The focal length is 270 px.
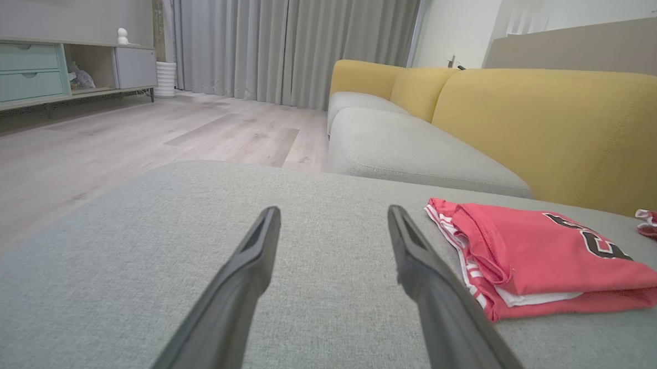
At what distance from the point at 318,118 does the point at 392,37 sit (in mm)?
1428

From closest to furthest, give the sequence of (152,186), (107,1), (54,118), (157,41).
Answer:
(152,186) < (54,118) < (107,1) < (157,41)

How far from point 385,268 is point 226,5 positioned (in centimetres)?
395.5

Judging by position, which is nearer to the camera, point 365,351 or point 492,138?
point 365,351

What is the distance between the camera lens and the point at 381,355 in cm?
18.2

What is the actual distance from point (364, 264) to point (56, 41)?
7.465 feet

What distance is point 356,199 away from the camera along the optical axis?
38.6 cm

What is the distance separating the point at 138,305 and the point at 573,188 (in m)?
0.93

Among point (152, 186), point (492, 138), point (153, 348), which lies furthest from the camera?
point (492, 138)

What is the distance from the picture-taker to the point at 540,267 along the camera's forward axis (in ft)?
0.80

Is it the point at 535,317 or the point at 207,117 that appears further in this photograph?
the point at 207,117

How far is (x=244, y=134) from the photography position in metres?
2.02

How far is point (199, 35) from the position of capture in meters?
3.37

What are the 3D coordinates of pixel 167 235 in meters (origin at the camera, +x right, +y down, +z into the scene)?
(-0.160, 0.051, 0.267)

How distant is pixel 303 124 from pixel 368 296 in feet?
8.32

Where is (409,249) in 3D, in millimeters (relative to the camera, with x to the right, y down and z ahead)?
(24, 19, 79)

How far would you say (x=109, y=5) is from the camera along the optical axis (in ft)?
7.47

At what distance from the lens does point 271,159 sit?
1.61 meters

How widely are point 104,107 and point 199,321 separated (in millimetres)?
2913

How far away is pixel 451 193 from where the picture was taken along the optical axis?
1.556 ft

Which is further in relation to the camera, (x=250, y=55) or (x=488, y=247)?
(x=250, y=55)

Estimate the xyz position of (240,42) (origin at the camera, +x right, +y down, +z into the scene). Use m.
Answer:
(-1.100, -1.770, 3.397)

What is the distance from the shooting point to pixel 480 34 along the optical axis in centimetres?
179.8
